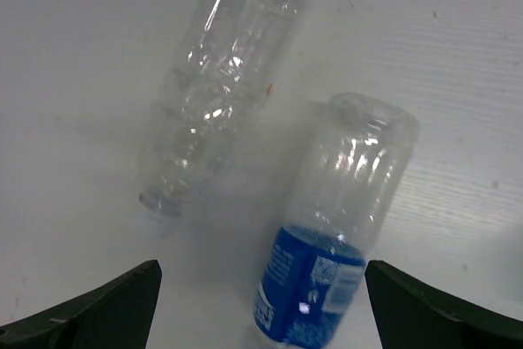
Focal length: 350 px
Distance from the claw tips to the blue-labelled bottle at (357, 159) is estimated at 15.1cm.
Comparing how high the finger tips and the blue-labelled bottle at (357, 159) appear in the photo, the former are lower.
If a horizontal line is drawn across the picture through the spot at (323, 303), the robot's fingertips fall above it.
